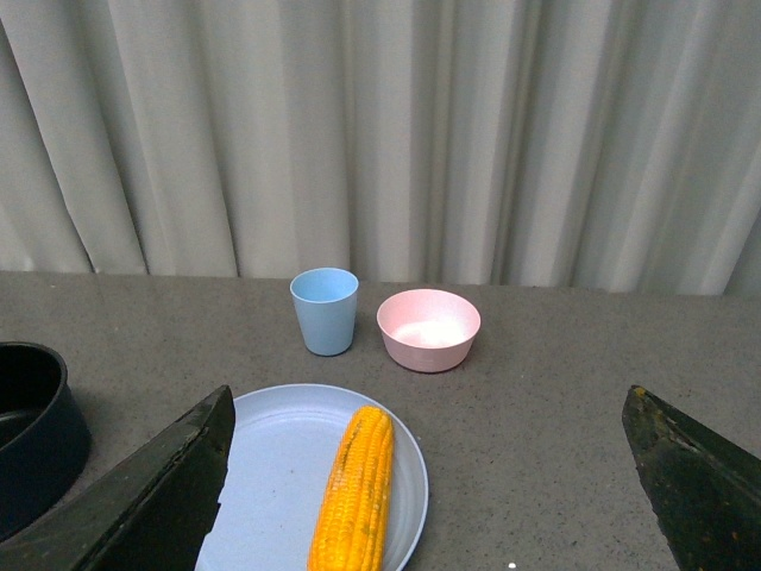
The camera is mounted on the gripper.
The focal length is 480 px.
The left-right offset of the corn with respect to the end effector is three centimetres left.
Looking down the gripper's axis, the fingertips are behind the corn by fifteen centimetres.
